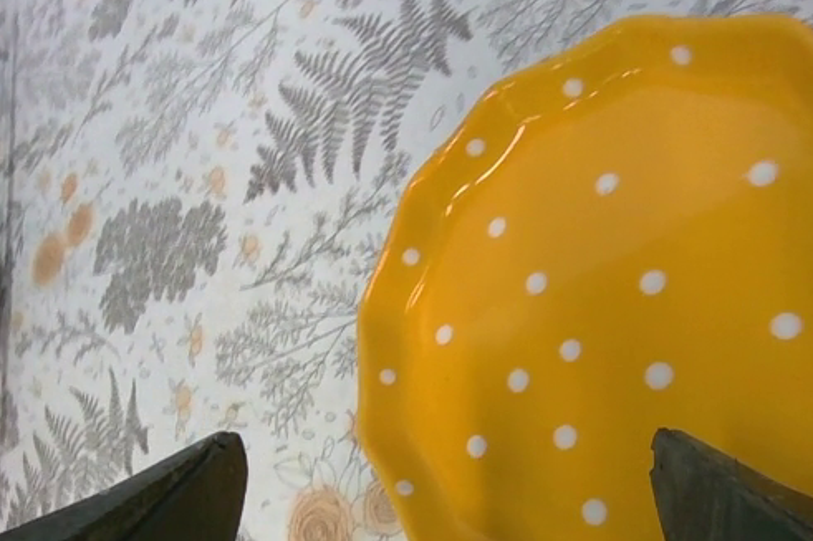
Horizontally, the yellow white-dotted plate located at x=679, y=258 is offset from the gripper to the right.
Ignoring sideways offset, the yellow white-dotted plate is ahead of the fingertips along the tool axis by 8.2 centimetres.
